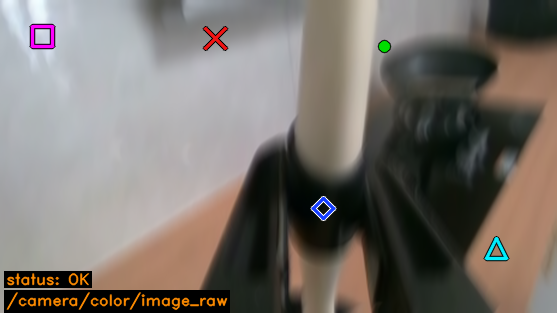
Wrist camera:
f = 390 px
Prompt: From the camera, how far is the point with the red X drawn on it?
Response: 78.6 centimeters.

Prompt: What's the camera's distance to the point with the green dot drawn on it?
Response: 124.5 centimeters.

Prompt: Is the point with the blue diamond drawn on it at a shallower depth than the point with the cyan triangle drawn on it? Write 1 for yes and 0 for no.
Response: 1

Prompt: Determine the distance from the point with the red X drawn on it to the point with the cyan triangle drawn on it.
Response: 63.8 centimeters.

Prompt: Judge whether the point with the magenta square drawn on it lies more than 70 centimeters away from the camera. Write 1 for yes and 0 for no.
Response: 0

